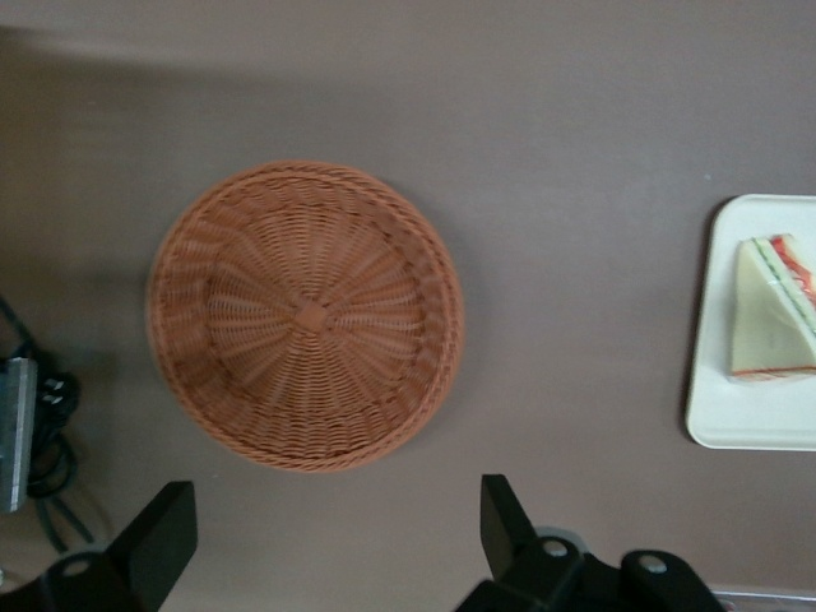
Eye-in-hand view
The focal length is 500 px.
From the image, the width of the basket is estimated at 11.4 inches.
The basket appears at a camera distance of 19.3 inches.
